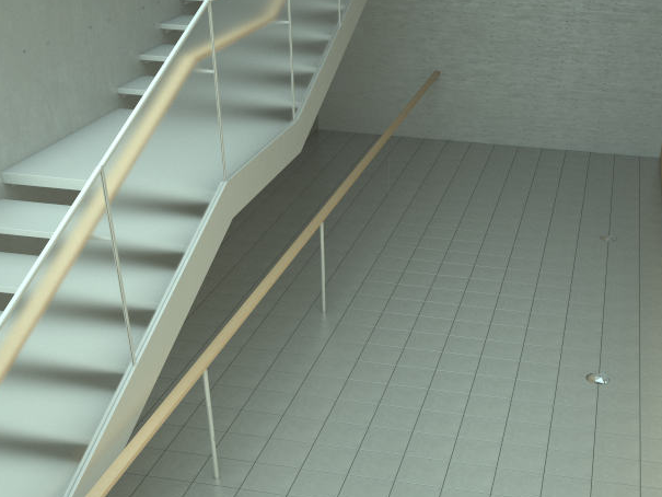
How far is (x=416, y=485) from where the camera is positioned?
5960mm

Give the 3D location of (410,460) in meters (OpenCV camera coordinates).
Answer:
(0.53, 1.40, 6.25)

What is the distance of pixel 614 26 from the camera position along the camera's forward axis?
12.7 metres

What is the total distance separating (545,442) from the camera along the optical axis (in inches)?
253

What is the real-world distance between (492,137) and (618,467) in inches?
313

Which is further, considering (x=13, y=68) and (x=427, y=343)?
(x=427, y=343)

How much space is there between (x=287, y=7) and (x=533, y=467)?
3.70m

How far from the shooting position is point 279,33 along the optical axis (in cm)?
729

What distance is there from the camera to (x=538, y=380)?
287 inches

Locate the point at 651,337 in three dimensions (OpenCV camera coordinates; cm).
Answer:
(276, 72, 799)

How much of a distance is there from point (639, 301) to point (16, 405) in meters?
6.25

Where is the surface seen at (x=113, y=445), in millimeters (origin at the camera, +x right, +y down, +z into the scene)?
(-1143, 1002, 4878)

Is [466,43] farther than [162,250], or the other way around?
[466,43]

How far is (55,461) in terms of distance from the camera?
436cm

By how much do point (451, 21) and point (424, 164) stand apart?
74.2 inches

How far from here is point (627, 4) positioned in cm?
1257

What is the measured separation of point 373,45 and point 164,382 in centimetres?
745

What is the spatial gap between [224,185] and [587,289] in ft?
13.5

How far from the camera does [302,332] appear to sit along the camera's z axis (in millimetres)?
8130

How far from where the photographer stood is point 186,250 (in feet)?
19.0

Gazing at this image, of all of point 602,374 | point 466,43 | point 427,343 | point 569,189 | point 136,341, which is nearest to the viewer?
point 136,341

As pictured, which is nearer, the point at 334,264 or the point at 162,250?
the point at 162,250

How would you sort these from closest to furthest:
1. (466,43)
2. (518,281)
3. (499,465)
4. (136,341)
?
(136,341) → (499,465) → (518,281) → (466,43)
